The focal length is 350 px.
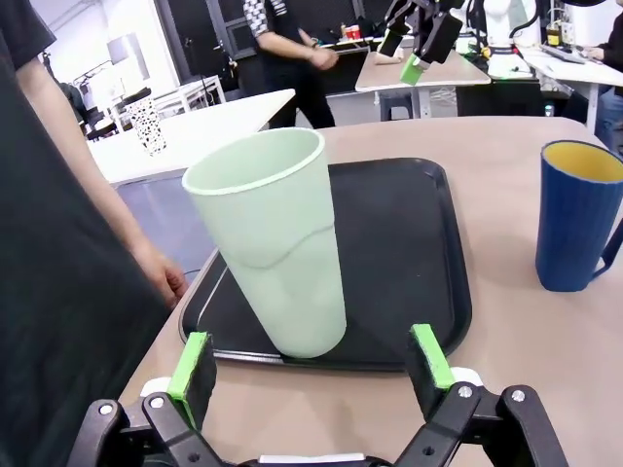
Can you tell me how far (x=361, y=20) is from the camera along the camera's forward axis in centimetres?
384.8

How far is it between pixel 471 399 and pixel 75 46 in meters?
6.546

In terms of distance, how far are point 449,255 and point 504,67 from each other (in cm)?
146.7

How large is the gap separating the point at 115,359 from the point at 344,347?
0.223 metres

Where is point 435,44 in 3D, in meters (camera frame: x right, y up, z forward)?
(0.133, 0.208, 0.319)

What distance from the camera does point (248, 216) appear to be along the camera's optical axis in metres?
0.172

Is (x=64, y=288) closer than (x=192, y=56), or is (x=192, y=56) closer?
(x=64, y=288)

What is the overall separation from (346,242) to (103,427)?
325 mm

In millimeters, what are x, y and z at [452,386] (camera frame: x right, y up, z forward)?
(43, -44, 94)

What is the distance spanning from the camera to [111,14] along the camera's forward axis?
4.127 metres

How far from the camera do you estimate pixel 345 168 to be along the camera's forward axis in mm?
516

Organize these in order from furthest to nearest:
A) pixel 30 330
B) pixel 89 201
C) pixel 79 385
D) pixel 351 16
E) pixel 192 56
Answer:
1. pixel 192 56
2. pixel 351 16
3. pixel 89 201
4. pixel 79 385
5. pixel 30 330

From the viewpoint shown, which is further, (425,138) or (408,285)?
(425,138)

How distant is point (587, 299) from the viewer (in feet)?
0.787

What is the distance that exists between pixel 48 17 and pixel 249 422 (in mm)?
6234

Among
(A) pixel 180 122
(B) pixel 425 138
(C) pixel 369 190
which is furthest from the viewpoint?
(A) pixel 180 122

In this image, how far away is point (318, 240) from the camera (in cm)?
20.2

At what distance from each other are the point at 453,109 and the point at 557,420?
3506 mm

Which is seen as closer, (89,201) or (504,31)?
(89,201)

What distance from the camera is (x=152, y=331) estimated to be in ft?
1.123

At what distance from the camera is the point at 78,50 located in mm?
4272

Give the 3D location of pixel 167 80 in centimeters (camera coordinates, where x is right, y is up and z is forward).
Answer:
(-223.2, 249.3, 480.4)

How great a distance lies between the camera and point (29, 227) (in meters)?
0.237
